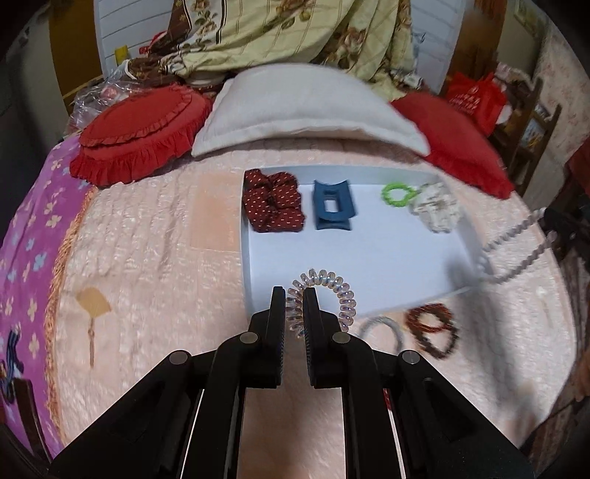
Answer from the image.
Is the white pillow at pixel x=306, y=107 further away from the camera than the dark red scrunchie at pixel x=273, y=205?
yes

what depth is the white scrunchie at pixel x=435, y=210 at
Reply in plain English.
It's about 28.8 cm away.

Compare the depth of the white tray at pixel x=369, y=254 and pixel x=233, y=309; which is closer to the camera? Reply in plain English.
Looks like pixel x=233, y=309.

